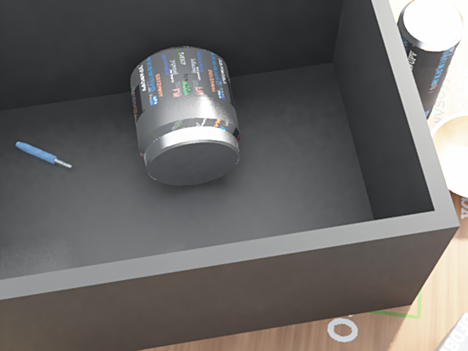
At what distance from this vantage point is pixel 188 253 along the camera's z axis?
529mm

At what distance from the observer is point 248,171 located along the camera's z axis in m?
0.741

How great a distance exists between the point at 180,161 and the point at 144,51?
4.37 inches

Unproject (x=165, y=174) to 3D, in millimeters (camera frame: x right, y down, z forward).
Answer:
(-58, -1, 703)

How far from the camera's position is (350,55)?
28.07 inches

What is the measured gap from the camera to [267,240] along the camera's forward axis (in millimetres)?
532

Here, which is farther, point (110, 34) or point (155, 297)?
point (110, 34)

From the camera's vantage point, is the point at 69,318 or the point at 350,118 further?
the point at 350,118

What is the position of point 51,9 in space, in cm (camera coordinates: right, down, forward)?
(-14.5, -13.3, 65.5)

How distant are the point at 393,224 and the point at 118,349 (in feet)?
0.844

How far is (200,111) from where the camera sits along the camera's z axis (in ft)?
2.199

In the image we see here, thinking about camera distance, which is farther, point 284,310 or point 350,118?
point 350,118

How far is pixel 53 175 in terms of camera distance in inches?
29.17

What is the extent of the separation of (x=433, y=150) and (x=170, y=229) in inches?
10.06

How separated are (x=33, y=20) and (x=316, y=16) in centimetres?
24.2

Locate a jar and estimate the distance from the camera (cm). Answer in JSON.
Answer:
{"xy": [185, 116], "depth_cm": 66.6}

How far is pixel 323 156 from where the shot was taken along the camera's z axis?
29.44 inches

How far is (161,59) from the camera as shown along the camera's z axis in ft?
2.276
